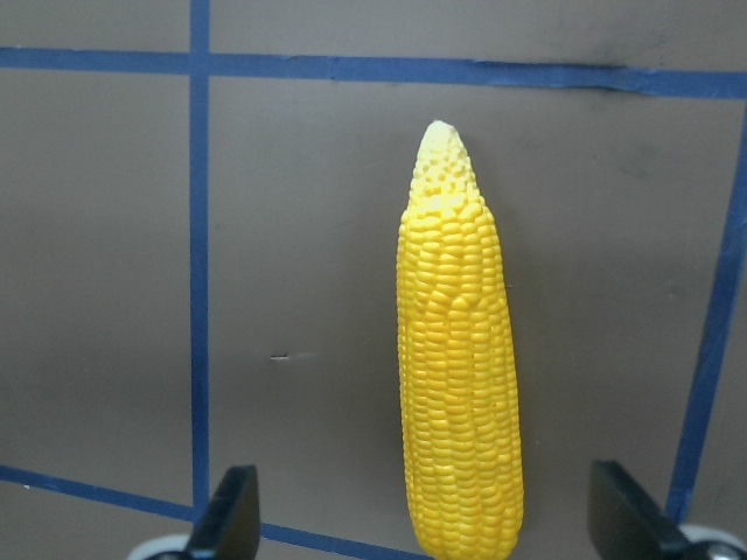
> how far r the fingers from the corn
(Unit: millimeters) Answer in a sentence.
The straight-line distance between the gripper tips and the corn is 59 millimetres.
